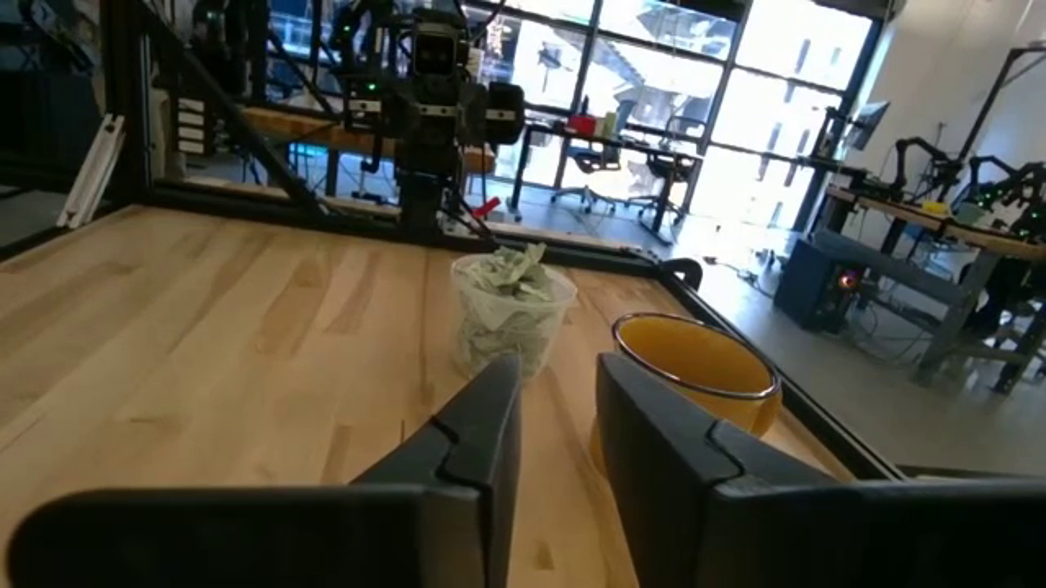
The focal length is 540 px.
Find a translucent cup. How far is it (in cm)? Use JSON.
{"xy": [507, 325], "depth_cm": 41.6}
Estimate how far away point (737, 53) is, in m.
4.358
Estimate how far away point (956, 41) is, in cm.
381.7
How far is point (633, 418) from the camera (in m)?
0.080
